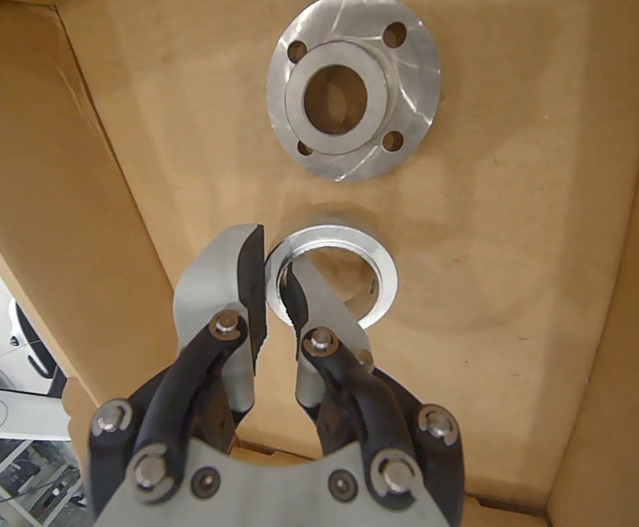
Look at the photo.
Order the spot at pixel (116, 351) and the spot at pixel (598, 3) by distance to the camera: which is closest?
1) the spot at pixel (598, 3)
2) the spot at pixel (116, 351)
-> 1)
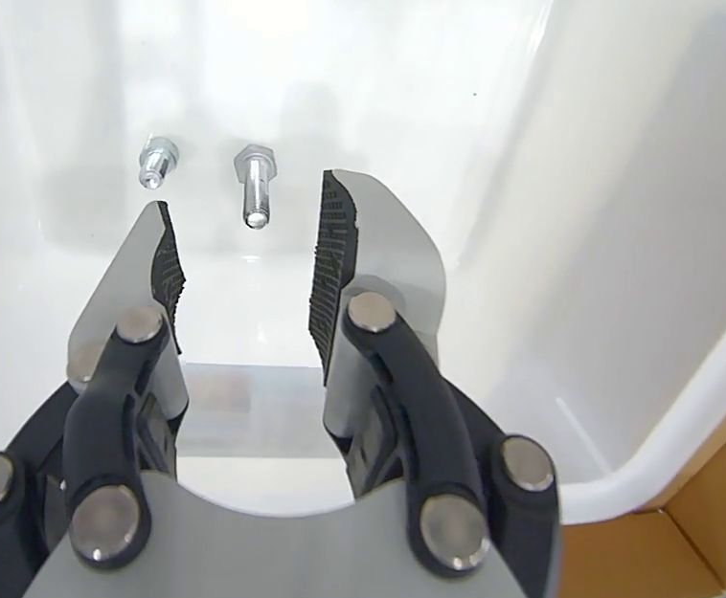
Order the spot at pixel (215, 448) and the spot at pixel (336, 555) by distance to the camera: which is closest?
1) the spot at pixel (215, 448)
2) the spot at pixel (336, 555)
-> 2)
